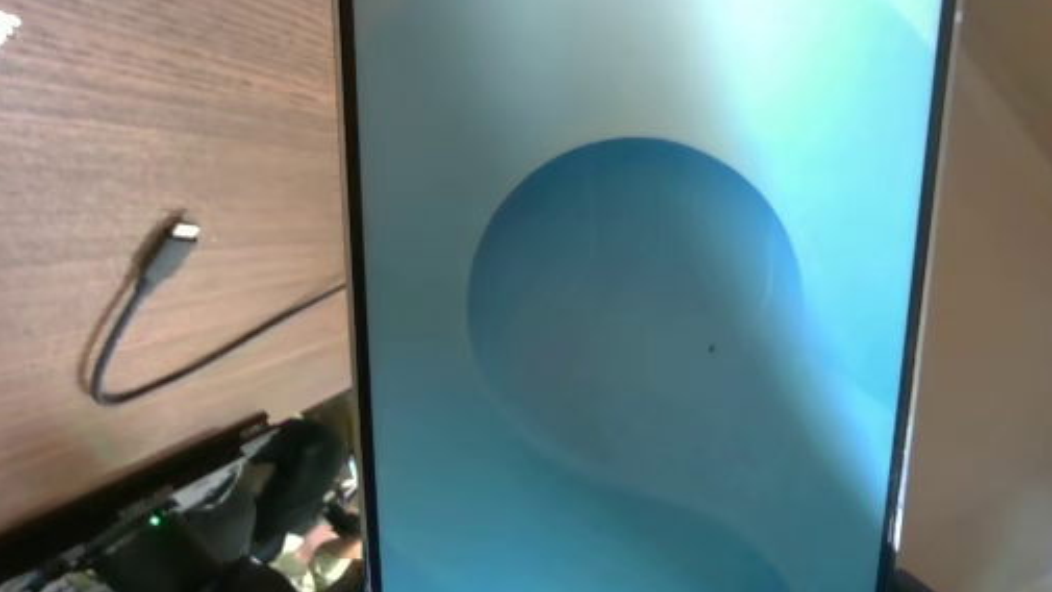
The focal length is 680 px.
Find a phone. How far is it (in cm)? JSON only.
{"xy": [644, 157], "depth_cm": 8.1}
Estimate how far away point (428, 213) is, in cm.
8.3
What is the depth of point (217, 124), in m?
0.224
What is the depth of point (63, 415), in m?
0.323
